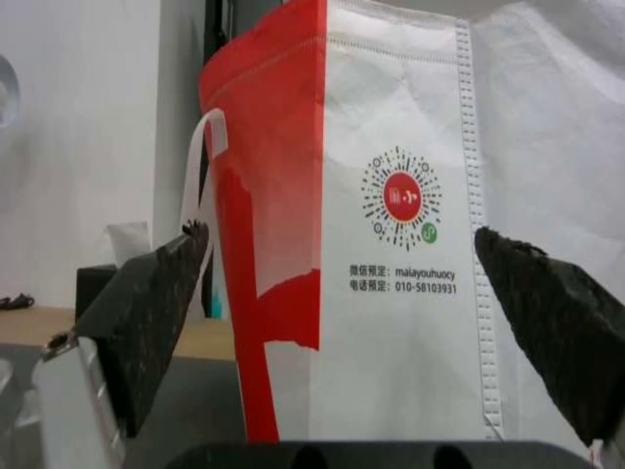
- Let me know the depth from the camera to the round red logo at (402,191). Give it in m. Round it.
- 0.18m
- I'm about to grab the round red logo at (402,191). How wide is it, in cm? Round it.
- 2cm
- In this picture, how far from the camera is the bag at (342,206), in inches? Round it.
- 7in
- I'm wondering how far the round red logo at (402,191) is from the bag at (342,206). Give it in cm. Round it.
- 4cm
